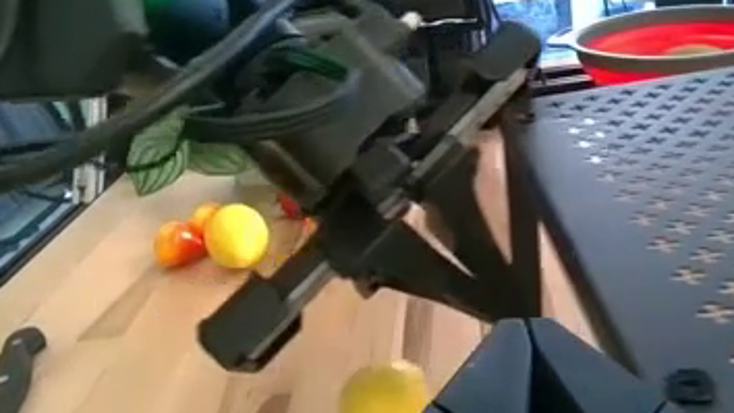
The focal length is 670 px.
the surface at (643, 223) depth value: 177 millimetres
the surface at (280, 362) range from camera: 390 millimetres
the surface at (378, 333)/the surface at (278, 106) farther from lens: the surface at (378, 333)
the surface at (86, 65) depth from viewpoint: 221 millimetres
farther of the surface at (208, 310) and the surface at (560, 140): the surface at (208, 310)
measured distance the surface at (278, 106) to the surface at (378, 333): 204 millimetres
